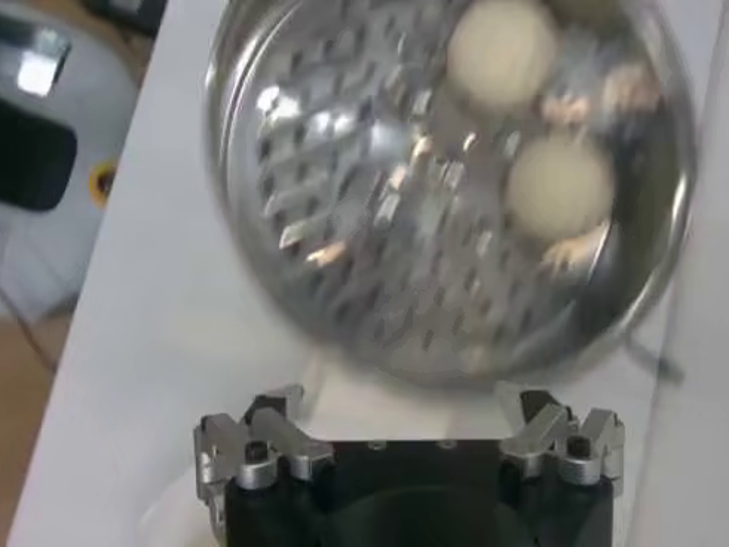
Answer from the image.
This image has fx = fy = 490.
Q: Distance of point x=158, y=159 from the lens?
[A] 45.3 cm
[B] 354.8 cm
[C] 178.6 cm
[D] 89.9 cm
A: [A] 45.3 cm
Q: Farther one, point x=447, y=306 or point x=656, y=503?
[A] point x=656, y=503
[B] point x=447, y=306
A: [A] point x=656, y=503
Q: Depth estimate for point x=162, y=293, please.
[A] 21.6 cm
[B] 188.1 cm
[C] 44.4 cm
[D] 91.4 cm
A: [C] 44.4 cm
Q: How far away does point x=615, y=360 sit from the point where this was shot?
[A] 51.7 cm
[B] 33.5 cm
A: [A] 51.7 cm
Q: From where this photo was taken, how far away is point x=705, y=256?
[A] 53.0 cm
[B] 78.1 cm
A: [A] 53.0 cm
